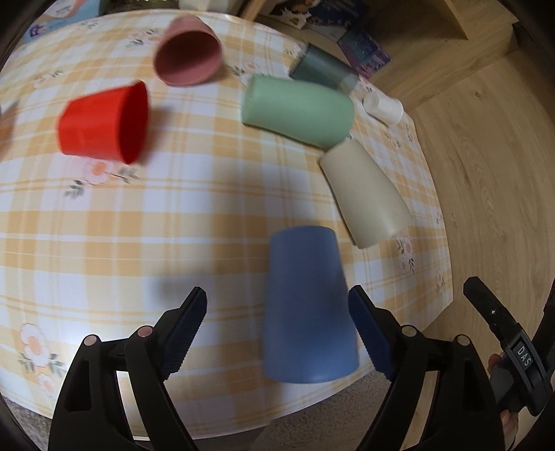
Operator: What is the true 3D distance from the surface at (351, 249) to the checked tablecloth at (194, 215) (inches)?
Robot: 6.8
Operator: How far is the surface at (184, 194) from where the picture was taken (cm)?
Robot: 16.1
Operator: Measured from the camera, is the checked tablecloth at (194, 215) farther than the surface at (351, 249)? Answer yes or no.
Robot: No
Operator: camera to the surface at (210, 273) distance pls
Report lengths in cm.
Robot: 15.7
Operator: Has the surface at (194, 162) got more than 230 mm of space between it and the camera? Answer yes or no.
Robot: No
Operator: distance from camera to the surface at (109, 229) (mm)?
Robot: 125
